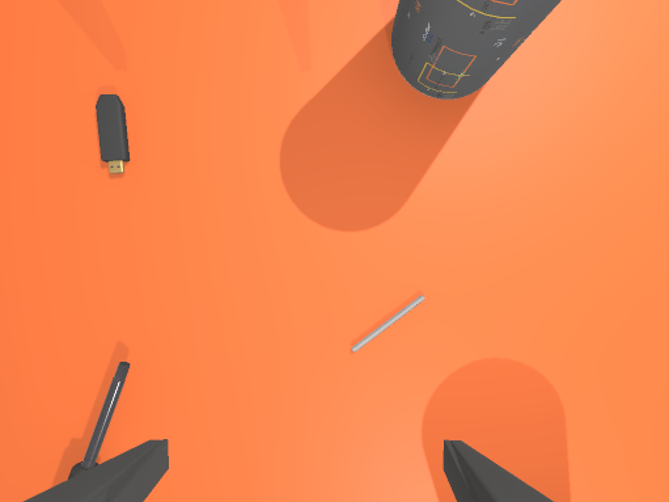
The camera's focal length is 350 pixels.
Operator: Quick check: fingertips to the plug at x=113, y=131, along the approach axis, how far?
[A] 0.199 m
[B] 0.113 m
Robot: [B] 0.113 m
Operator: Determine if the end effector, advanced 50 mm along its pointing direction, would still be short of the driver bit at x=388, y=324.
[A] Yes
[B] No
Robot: [A] Yes
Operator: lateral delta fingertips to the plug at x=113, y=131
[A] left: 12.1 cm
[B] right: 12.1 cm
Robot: [A] left: 12.1 cm
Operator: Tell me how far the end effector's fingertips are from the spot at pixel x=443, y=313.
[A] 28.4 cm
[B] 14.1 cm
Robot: [B] 14.1 cm
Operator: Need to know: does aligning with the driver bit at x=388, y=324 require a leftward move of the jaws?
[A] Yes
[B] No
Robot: [B] No
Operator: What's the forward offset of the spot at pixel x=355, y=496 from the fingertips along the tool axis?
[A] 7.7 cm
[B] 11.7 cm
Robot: [B] 11.7 cm
